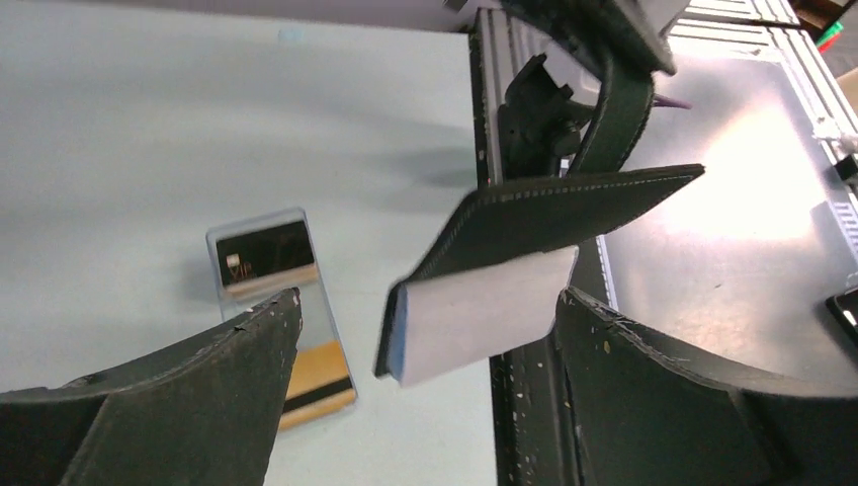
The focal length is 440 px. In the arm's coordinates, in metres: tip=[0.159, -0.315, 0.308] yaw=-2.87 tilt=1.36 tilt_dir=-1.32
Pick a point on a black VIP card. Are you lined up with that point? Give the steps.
Black VIP card: at (263, 252)
Where the gripper would land if lowered straight down: (402, 412)
Offset right in the picture ≈ -0.141 m
Offset up in the picture ≈ 0.139 m
Picture right, in the arm's axes = (cos(yaw), sin(yaw)) = (cos(-2.87), sin(-2.87)) = (-0.963, -0.268)
Picture up, in the arm's axes = (-sin(yaw), cos(yaw)) = (0.268, -0.963)
Move = offset right × picture right + offset up × picture up = -0.141 × (-0.963, -0.268) + 0.139 × (0.268, -0.963) = (0.173, -0.096) m
Goal = tip + move = (0.159, -0.315) + (0.173, -0.096) = (0.332, -0.411) m
Length of the move = √(0.173² + (-0.096)²) = 0.198 m
Lined up (within 0.02 m)? 0.198 ≥ 0.02, so no
